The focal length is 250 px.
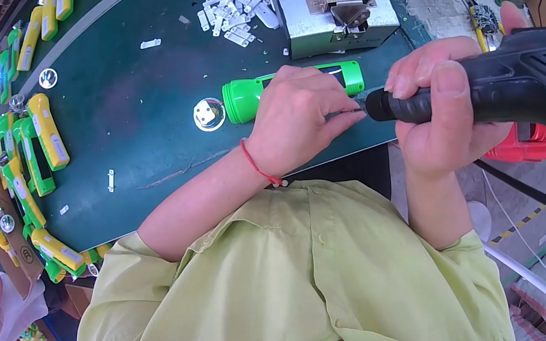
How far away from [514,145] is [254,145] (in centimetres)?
113.1

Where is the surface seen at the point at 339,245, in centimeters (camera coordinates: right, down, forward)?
(5.8, 6.6, 20.4)

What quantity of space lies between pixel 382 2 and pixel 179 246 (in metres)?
0.334

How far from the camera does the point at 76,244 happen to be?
15.17 inches

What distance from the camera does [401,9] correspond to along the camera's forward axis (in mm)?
270

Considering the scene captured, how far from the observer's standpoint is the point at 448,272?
0.183 meters

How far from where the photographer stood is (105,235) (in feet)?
1.196

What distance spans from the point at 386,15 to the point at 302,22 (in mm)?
92

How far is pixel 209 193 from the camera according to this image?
0.223 m

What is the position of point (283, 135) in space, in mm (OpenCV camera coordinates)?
(8, -28, 200)

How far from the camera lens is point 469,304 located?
146 mm

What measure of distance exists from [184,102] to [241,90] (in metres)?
0.099

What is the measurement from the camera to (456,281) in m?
0.171

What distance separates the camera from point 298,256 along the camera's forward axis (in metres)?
0.193

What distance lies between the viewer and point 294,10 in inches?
8.43

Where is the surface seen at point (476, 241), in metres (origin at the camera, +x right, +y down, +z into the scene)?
(0.238, 0.079, 0.209)
